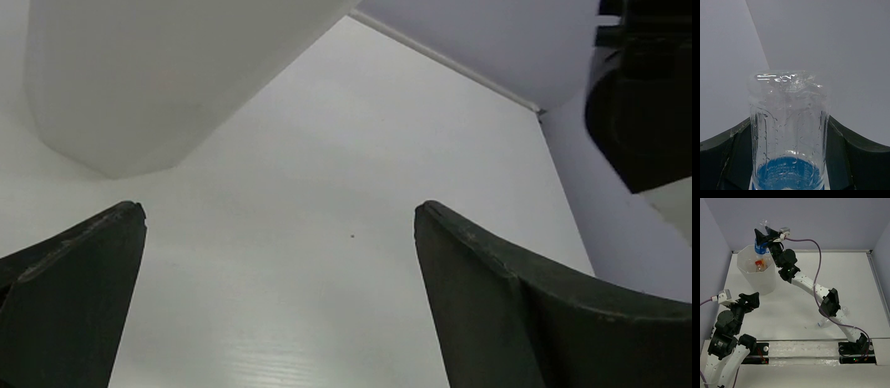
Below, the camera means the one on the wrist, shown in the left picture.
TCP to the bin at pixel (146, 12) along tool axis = 0.132 metres
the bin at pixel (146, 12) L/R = Left
